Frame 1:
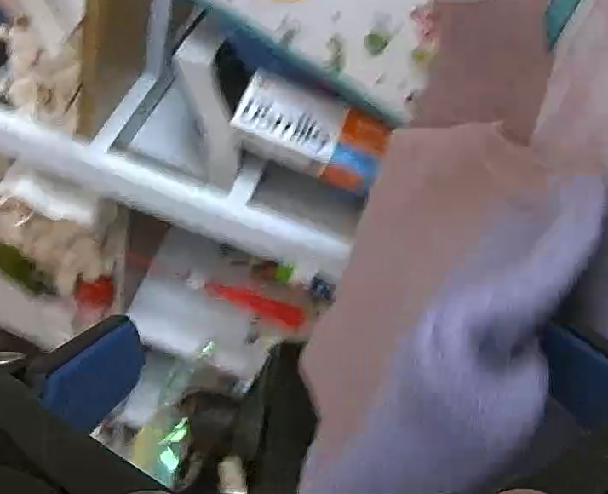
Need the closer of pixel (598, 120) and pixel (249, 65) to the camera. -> pixel (598, 120)
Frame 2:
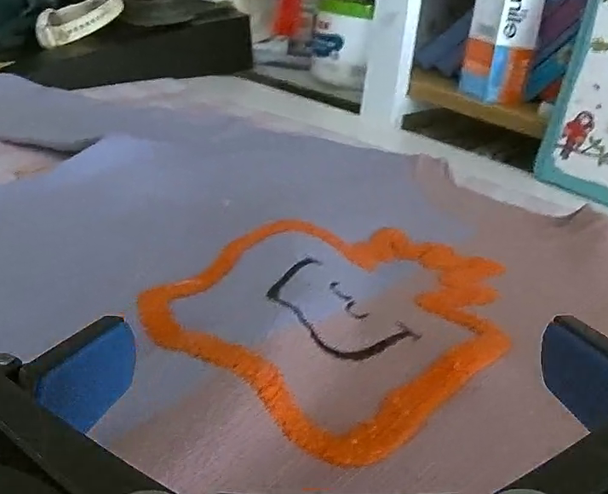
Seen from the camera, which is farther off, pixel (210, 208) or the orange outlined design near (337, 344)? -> pixel (210, 208)
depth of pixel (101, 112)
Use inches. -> 19.8
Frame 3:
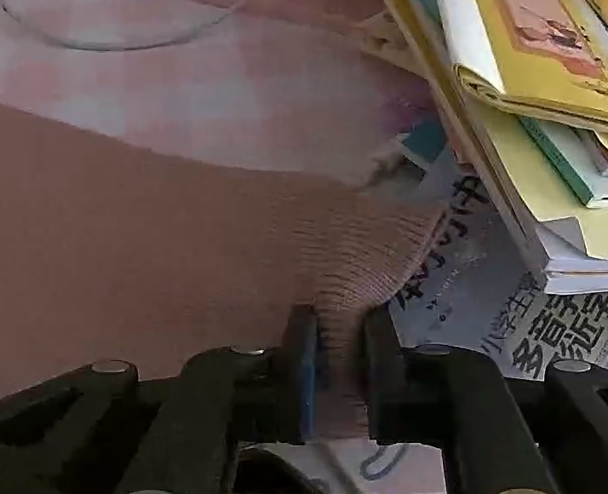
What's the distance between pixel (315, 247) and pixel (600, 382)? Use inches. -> 3.7
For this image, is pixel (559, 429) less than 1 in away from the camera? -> no
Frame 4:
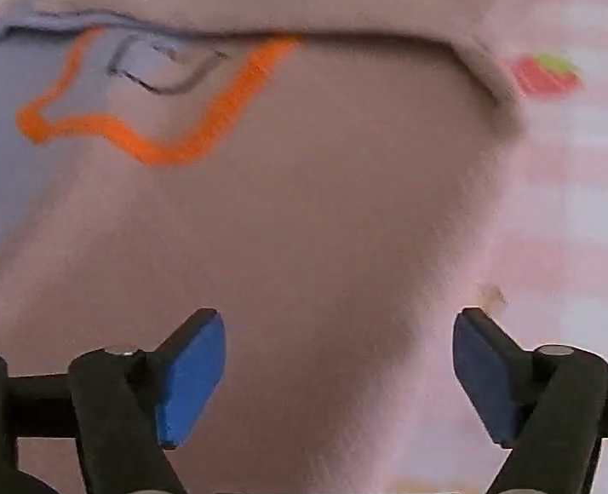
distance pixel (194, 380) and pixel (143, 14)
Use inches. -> 11.5
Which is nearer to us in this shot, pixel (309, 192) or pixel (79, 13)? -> pixel (309, 192)
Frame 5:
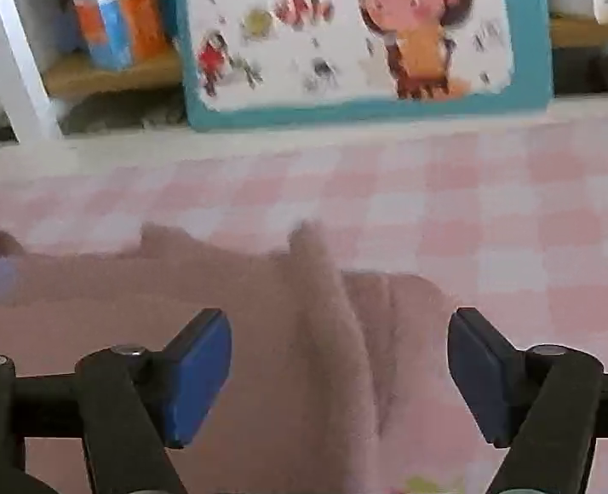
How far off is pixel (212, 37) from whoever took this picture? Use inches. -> 16.2
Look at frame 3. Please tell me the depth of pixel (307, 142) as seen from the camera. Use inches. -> 9.2
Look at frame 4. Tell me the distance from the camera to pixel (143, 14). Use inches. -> 13.5
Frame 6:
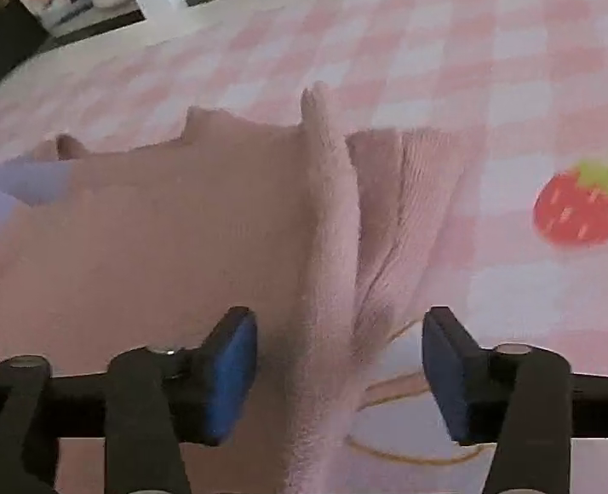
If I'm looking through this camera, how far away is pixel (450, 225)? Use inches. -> 8.3
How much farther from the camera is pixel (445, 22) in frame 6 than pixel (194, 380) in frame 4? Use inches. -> 8.5
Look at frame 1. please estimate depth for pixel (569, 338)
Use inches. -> 4.6
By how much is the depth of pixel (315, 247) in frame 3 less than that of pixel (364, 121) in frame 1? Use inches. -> 14.8
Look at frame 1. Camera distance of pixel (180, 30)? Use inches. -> 25.8
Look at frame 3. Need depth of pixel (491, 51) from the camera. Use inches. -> 5.8
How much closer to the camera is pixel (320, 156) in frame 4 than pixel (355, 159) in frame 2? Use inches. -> 8.2
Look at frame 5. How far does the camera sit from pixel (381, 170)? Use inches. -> 13.3
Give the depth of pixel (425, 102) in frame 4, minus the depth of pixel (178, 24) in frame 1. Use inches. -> -14.7
